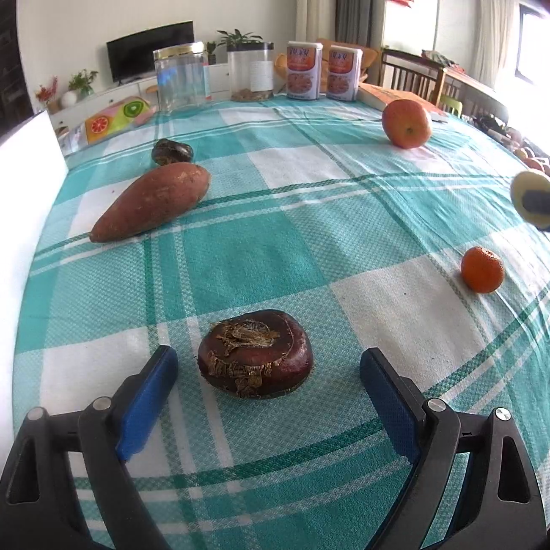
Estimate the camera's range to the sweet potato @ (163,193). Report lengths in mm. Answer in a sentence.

That's 148 mm.

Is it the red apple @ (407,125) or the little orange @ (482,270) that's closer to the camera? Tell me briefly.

The little orange, by the look of it.

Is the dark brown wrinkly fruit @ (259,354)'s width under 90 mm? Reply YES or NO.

YES

